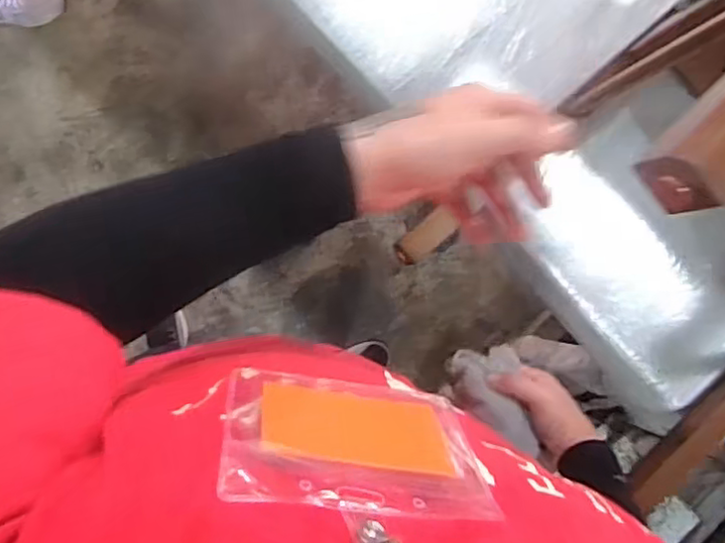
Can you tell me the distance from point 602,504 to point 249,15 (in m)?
1.402

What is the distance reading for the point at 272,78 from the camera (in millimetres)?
1498

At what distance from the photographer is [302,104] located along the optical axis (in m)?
1.507

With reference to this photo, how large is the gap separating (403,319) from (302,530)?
1317mm

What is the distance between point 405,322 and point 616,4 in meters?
0.839

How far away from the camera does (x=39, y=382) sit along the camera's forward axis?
258 millimetres

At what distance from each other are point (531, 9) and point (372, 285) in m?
0.786

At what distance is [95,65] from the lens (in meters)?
1.517

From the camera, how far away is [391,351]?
152.3 centimetres

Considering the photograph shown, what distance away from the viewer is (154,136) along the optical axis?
1444 mm

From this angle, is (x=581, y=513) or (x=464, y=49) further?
(x=464, y=49)

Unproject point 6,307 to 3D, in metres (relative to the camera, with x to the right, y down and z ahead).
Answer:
(-0.158, 0.016, 0.279)

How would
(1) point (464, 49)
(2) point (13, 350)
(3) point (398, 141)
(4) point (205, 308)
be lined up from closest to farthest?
(2) point (13, 350)
(3) point (398, 141)
(1) point (464, 49)
(4) point (205, 308)

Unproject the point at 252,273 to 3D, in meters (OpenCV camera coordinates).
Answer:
(-0.246, 0.006, 1.437)

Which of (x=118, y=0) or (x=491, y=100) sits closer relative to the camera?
(x=491, y=100)

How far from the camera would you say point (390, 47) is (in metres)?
0.824

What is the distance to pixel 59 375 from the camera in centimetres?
26.9

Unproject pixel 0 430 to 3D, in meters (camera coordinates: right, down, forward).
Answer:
(-0.129, 0.057, 0.223)

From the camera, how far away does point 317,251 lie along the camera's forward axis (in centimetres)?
148.0

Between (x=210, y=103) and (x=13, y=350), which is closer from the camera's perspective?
(x=13, y=350)

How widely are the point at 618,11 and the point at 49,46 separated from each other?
119.3 cm

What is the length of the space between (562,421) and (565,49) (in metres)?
0.493

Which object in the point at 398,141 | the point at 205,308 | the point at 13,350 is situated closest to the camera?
the point at 13,350
